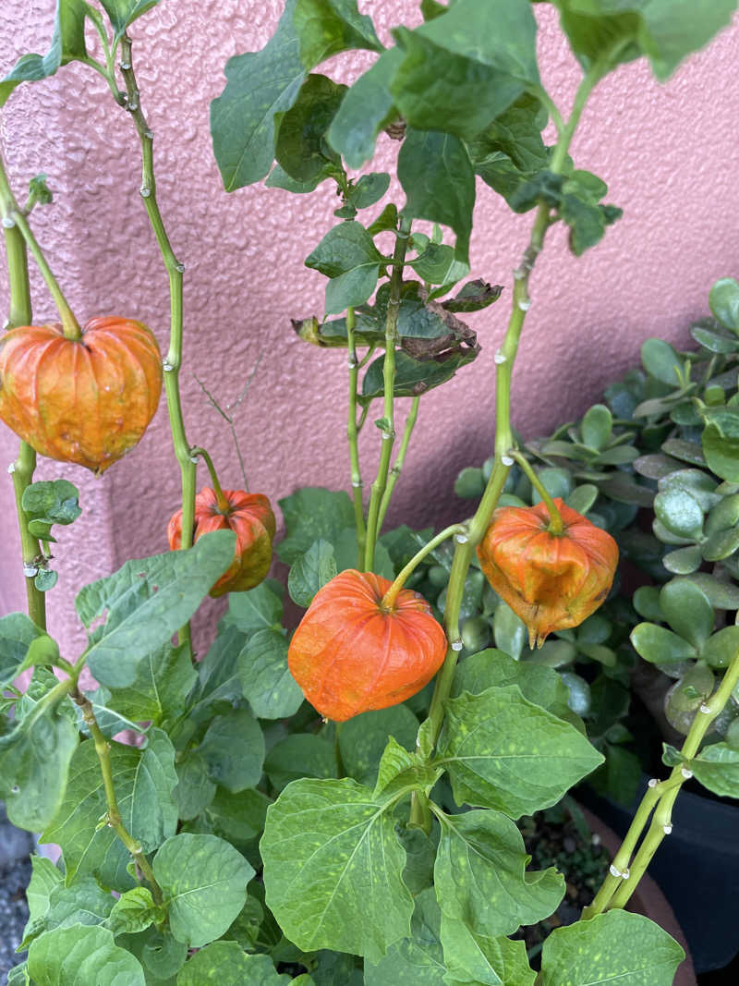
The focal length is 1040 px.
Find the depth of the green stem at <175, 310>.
Roughly 0.375 metres from the viewpoint.
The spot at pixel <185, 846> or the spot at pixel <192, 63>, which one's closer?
The spot at pixel <185, 846> is nearer.
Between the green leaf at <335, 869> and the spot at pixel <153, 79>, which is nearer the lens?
I'd say the green leaf at <335, 869>.
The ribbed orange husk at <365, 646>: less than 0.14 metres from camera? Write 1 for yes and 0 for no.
0
